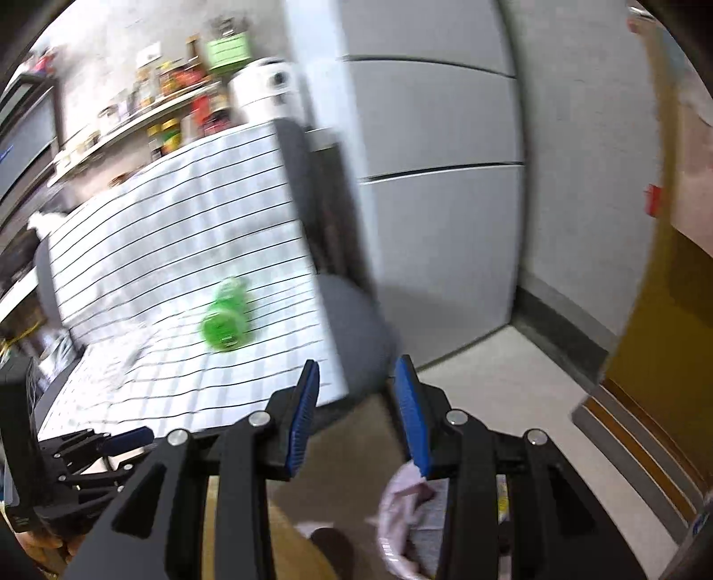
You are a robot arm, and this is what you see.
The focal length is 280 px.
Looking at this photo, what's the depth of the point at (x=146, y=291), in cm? 48.8
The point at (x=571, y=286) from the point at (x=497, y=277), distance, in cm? 26.5
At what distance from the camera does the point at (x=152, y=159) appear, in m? 0.707
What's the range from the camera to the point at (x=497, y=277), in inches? 31.4
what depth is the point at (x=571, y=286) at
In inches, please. 26.9
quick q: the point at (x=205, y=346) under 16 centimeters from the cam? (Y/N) N
